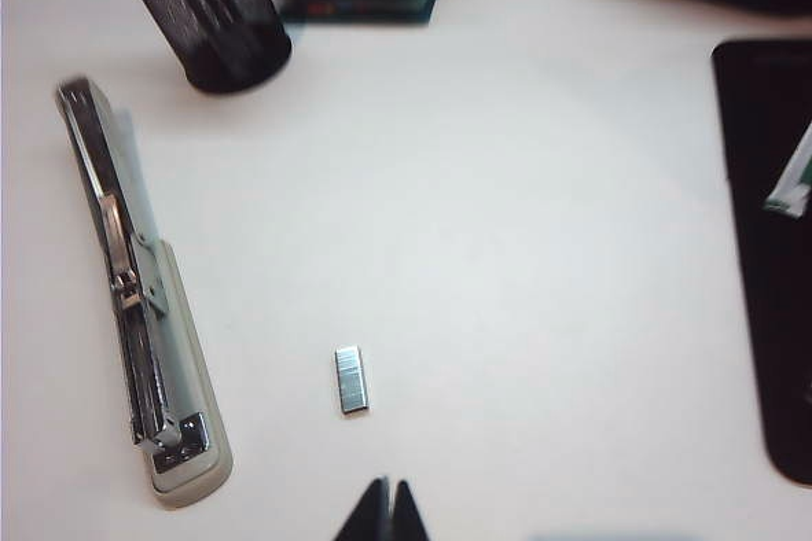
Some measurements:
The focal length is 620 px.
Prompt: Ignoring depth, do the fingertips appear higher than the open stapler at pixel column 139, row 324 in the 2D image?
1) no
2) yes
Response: 1)

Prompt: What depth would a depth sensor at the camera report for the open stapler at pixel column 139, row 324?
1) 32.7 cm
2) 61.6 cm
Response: 1)

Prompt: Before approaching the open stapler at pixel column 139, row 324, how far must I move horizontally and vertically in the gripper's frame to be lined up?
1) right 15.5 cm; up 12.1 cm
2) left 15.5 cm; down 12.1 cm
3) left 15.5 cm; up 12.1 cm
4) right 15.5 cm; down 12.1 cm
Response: 2)

